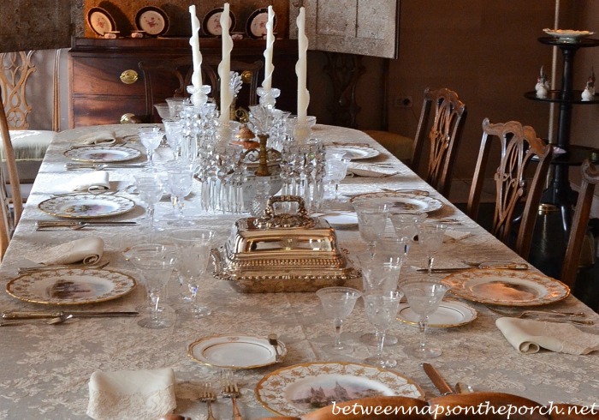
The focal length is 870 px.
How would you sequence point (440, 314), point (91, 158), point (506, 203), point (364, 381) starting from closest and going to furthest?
1. point (364, 381)
2. point (440, 314)
3. point (506, 203)
4. point (91, 158)

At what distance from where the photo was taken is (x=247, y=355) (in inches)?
54.1

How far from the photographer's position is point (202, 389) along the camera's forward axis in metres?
1.25

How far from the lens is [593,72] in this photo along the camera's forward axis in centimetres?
498

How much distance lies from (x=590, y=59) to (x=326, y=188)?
3.29 meters

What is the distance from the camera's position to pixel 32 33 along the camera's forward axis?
4941mm

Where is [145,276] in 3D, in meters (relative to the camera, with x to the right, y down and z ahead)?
(-0.27, 0.11, 1.50)

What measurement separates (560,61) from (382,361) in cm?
457

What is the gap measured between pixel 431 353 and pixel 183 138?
1.55m

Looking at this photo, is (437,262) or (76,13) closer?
(437,262)

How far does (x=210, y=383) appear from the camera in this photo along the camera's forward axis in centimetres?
127

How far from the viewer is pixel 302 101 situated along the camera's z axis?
2.23 metres

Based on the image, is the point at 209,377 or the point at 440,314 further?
the point at 440,314

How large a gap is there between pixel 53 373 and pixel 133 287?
1.25 ft

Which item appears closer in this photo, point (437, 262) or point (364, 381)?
point (364, 381)

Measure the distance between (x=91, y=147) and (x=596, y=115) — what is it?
10.6ft

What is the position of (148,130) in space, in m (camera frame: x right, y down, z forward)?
(-0.47, -0.25, 2.72)

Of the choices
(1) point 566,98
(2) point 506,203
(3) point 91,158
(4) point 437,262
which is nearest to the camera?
(4) point 437,262

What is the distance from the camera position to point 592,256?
3.98m

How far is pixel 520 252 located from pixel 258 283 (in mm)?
865

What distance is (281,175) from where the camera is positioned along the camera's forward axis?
7.17 ft

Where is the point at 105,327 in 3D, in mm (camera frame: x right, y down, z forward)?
(-332, 202, 1495)

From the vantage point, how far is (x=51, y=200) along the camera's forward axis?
2.37 m
